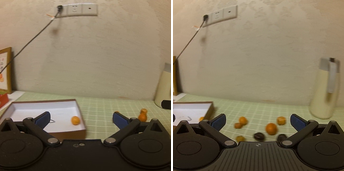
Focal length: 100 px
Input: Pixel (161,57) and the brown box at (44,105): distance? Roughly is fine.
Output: 749 mm
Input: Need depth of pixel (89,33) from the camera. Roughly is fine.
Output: 497 mm
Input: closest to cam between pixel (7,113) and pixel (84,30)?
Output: pixel (7,113)
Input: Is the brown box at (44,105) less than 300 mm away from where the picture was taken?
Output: no
